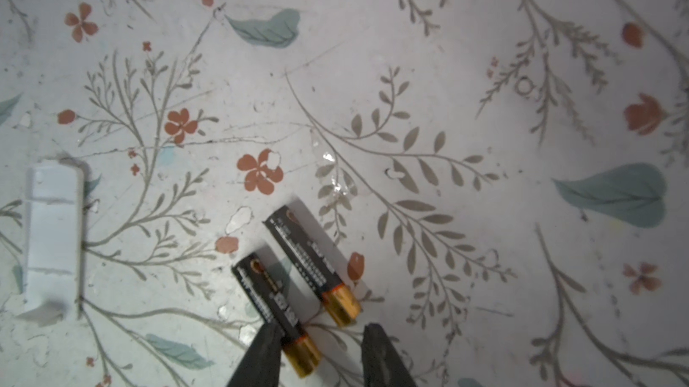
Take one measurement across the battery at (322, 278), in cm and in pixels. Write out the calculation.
True size ≈ 4.4 cm
Opposite edges: (274, 212), (353, 320)
Apparent size = sqrt((353 - 274)^2 + (320 - 212)^2) = 134 px
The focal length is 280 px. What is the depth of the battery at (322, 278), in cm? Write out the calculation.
Distance from the camera = focal length * true size / apparent size = 280 * 4.4 / 134 = 9.2 cm
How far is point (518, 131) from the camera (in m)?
0.096
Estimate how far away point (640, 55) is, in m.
0.092
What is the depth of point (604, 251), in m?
0.094
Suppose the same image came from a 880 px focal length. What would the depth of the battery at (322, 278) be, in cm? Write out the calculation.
Distance from the camera = focal length * true size / apparent size = 880 * 4.4 / 134 = 28.9 cm
